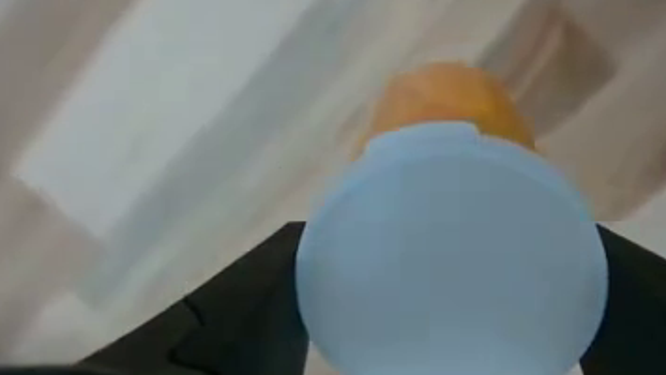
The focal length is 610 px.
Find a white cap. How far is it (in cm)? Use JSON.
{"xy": [449, 265], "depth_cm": 8.3}
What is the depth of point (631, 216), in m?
0.216
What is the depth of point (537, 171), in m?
0.080
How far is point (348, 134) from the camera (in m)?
0.214
